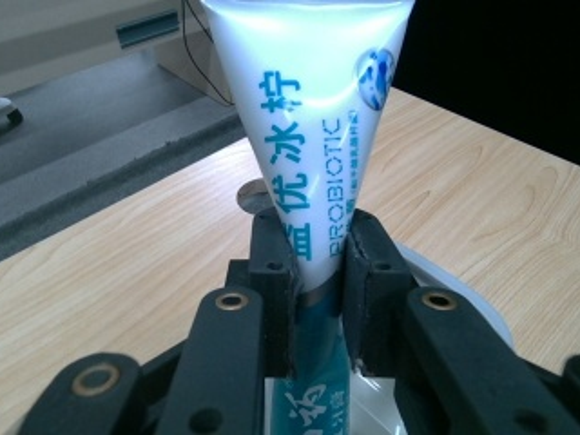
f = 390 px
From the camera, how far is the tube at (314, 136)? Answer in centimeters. Looks like 7.5 centimeters.
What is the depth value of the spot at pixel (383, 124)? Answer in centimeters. Roughly 43.4 centimeters from the viewpoint.
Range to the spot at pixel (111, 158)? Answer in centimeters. Close to 133.5 centimeters.
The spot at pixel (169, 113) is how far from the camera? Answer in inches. Looks like 60.3 inches.
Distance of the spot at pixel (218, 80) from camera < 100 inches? Yes
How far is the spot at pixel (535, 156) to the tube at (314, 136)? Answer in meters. Estimated: 0.398 meters.
